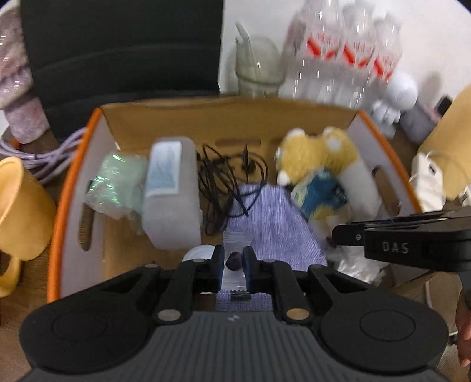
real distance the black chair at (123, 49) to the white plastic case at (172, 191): 17.2 cm.
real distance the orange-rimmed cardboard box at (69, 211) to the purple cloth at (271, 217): 17.9 cm.
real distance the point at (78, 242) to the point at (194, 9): 23.2 cm.
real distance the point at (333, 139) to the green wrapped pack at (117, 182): 22.0 cm.
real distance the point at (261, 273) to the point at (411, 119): 53.1 cm.
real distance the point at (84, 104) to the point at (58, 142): 9.5 cm.
